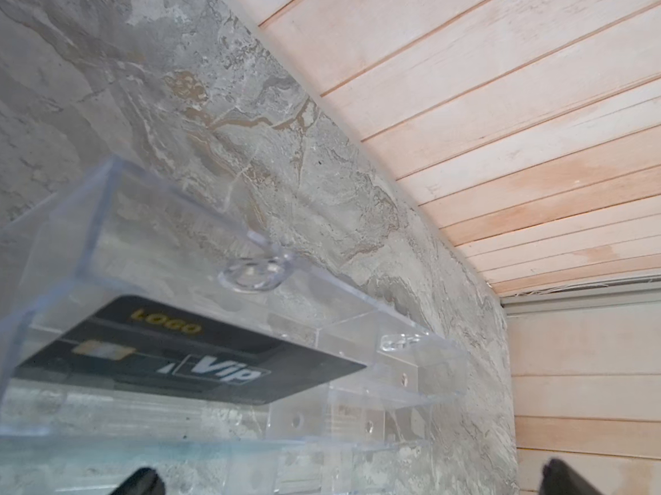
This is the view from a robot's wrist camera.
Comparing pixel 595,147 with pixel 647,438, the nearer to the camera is pixel 595,147.
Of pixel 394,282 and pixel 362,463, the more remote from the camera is pixel 394,282.
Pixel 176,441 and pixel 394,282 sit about twenty-five centimetres from each other.
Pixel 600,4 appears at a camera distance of twenty-eight centimetres.
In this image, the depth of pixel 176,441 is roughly eighteen centimetres.
